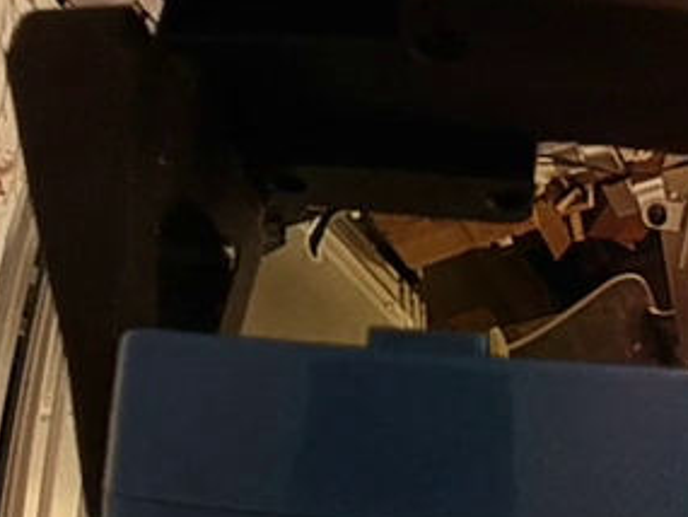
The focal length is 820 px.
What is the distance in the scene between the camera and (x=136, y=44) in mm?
100

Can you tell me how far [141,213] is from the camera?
0.335 feet

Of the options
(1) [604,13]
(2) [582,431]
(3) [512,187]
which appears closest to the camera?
(2) [582,431]

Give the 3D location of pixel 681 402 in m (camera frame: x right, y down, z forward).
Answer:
(0.030, 0.013, 0.069)

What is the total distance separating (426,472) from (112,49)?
0.07m

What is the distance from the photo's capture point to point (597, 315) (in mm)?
1969

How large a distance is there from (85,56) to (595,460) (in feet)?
0.25

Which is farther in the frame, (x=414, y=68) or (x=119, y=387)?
(x=414, y=68)

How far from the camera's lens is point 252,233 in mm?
147

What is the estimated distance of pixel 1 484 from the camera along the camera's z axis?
1.337ft

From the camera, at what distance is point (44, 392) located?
450mm

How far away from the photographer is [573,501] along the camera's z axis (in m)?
0.07

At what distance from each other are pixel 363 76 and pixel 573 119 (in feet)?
0.10

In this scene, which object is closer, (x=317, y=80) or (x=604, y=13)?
(x=604, y=13)

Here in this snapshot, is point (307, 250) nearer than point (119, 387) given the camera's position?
No

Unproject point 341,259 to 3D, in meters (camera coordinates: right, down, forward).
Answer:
(-0.003, 0.001, 0.882)

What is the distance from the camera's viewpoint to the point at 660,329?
1947 millimetres

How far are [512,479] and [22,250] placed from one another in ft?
1.48

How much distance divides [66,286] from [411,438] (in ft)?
0.17

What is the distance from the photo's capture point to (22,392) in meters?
0.44

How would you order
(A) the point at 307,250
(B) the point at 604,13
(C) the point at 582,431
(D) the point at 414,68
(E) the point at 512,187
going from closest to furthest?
(C) the point at 582,431 < (B) the point at 604,13 < (D) the point at 414,68 < (E) the point at 512,187 < (A) the point at 307,250

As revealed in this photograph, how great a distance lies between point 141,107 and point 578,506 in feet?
0.23

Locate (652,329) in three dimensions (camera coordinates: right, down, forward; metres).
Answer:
(0.770, 0.173, 1.951)
